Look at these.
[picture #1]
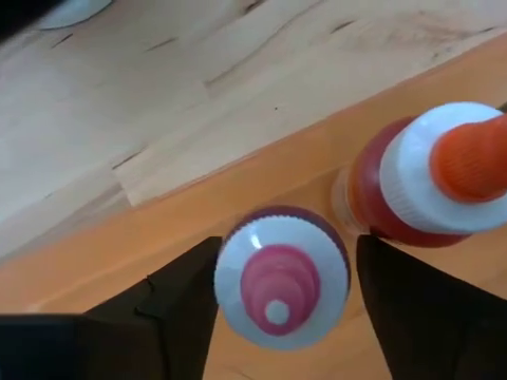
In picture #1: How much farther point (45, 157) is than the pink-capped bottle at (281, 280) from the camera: 119 mm.
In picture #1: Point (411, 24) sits 175 mm from the camera.
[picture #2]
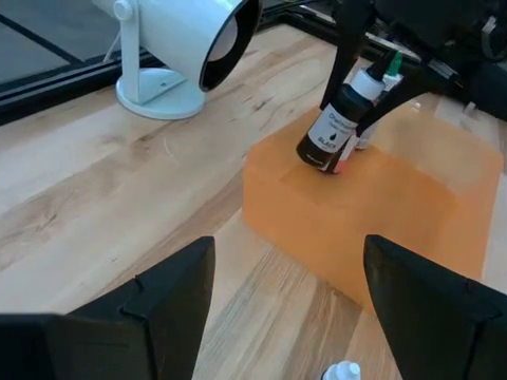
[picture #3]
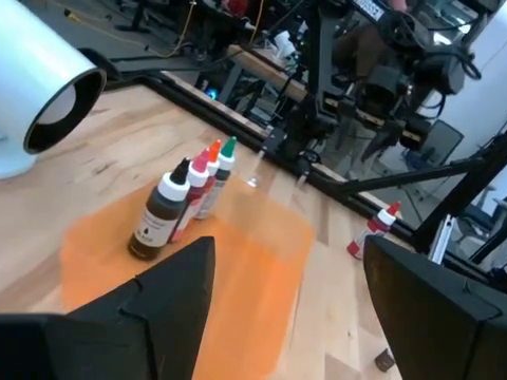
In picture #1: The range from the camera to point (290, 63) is 179 mm.
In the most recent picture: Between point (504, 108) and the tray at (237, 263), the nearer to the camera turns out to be the tray at (237, 263).
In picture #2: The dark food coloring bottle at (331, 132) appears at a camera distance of 314 mm.
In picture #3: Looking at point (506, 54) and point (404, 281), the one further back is point (506, 54).
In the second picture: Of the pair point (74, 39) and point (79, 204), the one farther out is point (74, 39).
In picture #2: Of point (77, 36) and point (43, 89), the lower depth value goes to point (43, 89).
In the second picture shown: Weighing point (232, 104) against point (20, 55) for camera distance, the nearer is point (232, 104).
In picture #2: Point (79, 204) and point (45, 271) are 66 mm apart.
